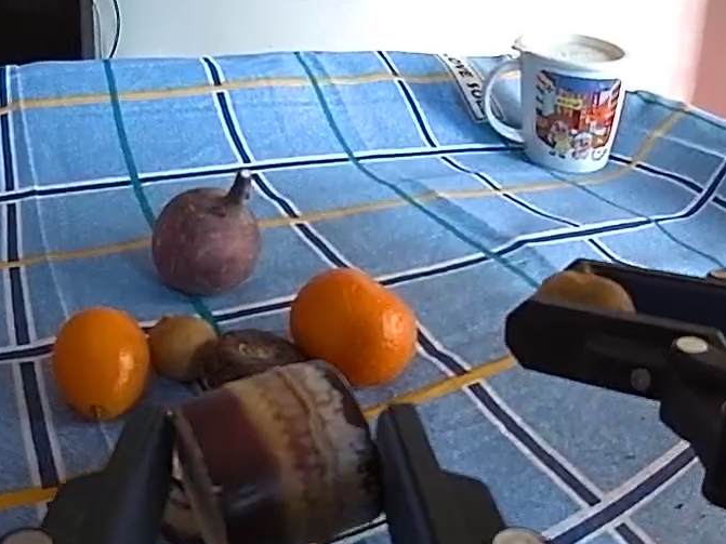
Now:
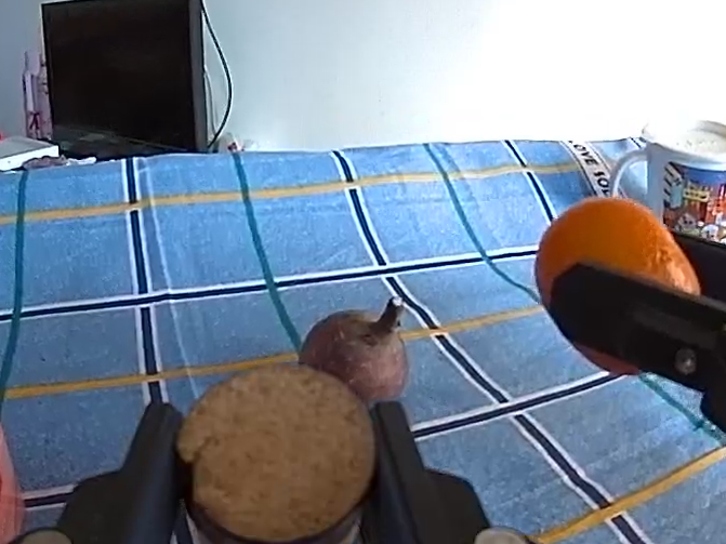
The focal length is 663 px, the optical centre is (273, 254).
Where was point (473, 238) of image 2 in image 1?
[340, 139]
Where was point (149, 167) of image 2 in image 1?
[21, 73]
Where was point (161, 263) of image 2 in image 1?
[28, 162]
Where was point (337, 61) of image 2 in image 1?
out of view
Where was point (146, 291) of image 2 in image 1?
[13, 188]
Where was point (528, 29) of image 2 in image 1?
out of view
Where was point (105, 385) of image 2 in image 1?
out of view
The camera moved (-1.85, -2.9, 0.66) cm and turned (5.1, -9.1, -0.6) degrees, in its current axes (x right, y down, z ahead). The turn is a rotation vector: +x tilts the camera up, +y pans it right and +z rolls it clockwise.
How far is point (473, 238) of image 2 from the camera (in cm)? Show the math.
Same point in image 1: (340, 139)
Lens distortion: small
Without the rotation = (340, 139) rotated by (-5.1, 9.1, 0.6) degrees = (449, 198)
Parallax in y = 198 - 238 = -40 px
Pixels from centre = 198 - 254 = -56 px
Depth = (focal length * move down - pixels from centre * move ahead) / parallax = (663 * (-2.9) - (-56) * 0.66) / (-40) = (-1922.7 - (-36.96)) / (-40) = -1885.74 / (-40) = 47.1 cm
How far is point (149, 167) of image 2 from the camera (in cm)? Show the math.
Same point in image 1: (21, 73)
Lens distortion: too large to triangulate
Estimated depth ≈ 46.4 cm
